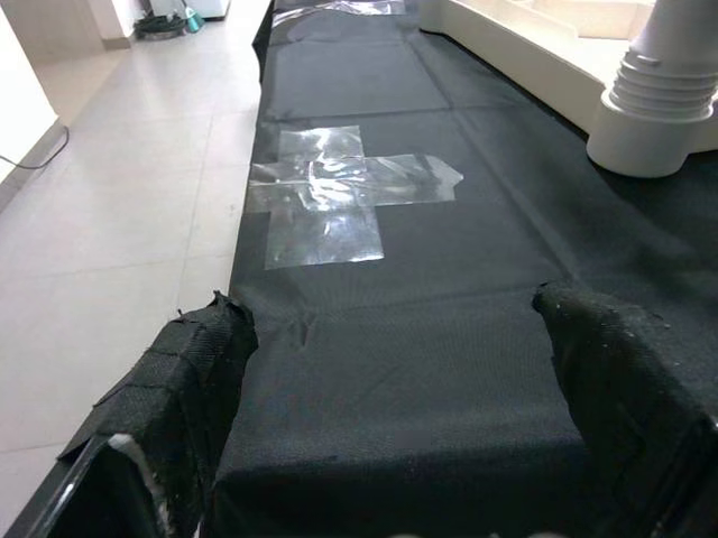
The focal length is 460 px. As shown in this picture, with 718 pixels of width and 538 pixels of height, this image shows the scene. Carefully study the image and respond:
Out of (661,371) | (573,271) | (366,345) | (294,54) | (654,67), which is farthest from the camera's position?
(294,54)

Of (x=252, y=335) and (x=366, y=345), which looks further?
(x=366, y=345)

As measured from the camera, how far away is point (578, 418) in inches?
3.36

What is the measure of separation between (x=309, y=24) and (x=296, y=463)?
0.55m

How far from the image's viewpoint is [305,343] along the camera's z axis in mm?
184

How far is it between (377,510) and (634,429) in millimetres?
104

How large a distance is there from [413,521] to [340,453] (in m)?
0.03

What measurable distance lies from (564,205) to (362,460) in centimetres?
18.3

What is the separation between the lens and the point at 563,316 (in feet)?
0.30

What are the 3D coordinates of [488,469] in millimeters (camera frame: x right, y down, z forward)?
(43, 66, 148)

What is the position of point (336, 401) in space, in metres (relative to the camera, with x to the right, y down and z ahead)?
(-0.008, 0.048, 0.163)

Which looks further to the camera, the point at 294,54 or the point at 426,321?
the point at 294,54

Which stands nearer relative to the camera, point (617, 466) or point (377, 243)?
point (617, 466)

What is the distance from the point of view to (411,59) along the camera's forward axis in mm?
447

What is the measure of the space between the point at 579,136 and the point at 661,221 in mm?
104

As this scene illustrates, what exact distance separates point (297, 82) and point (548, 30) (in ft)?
0.89

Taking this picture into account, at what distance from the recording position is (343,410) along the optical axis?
0.16 m

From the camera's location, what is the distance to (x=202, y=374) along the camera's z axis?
7.4cm

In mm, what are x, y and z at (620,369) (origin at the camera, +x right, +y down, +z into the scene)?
(42, 16, 73)

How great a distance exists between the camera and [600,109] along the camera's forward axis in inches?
10.76

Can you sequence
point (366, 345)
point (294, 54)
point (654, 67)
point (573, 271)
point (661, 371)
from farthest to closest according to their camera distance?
point (294, 54)
point (654, 67)
point (573, 271)
point (366, 345)
point (661, 371)

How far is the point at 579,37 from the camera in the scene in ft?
1.52

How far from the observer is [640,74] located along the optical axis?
244 millimetres
